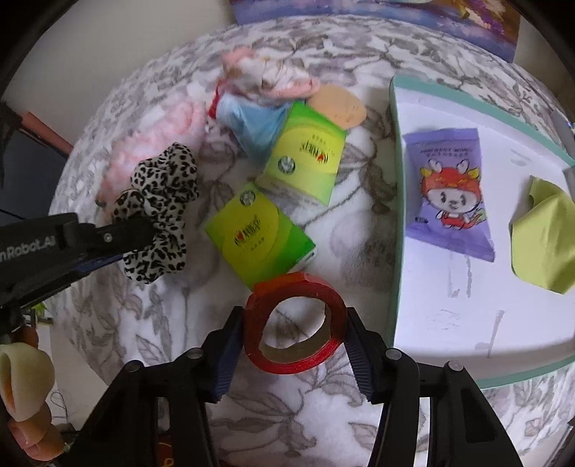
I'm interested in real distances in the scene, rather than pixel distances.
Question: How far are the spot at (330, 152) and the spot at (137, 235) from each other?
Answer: 13.4 cm

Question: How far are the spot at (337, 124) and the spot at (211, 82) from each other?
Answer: 20.4 cm

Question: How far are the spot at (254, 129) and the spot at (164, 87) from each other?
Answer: 30.8 cm

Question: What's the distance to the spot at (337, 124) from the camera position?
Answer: 14.0 cm

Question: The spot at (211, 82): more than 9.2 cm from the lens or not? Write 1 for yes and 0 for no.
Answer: 1

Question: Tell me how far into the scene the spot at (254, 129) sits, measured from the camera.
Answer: 12.7 cm

